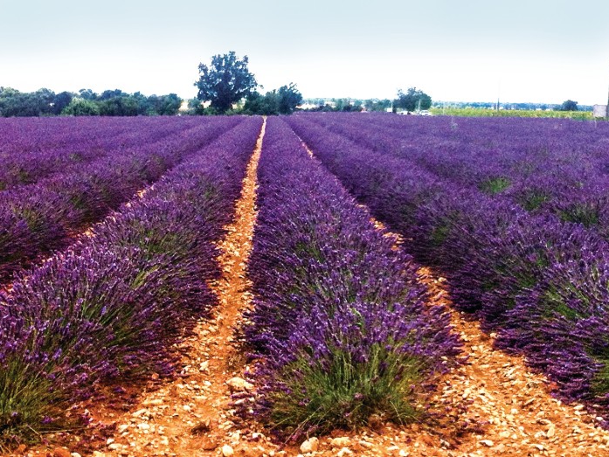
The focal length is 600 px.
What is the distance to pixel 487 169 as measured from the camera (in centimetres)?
872

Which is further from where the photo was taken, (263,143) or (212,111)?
(212,111)

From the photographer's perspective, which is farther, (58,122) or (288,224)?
(58,122)

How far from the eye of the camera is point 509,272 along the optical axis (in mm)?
3991

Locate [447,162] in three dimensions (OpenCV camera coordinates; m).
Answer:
(2.39, -1.09, 9.95)

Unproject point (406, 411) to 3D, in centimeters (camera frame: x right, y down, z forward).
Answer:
(45, 80, 261)

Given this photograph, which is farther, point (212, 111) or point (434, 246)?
point (212, 111)

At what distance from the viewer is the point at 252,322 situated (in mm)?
4032

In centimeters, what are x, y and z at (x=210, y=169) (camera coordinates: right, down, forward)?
(-135, -85, 857)

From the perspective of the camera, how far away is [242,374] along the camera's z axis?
3.31 meters

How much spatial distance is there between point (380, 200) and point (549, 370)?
4.50 m

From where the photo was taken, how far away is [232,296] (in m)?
4.80

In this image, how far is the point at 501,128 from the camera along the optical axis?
21526 mm

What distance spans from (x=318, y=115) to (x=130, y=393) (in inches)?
1660

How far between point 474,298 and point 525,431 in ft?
5.97

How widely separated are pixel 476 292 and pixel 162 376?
2.28m

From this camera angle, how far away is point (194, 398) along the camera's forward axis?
3.03 metres

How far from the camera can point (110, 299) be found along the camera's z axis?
309cm

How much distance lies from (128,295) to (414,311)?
1548 millimetres

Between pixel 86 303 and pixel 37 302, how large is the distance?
225mm

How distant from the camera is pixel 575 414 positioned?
268 centimetres

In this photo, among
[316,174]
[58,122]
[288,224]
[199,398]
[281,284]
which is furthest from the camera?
[58,122]

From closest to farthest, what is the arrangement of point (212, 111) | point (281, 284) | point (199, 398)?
point (199, 398), point (281, 284), point (212, 111)
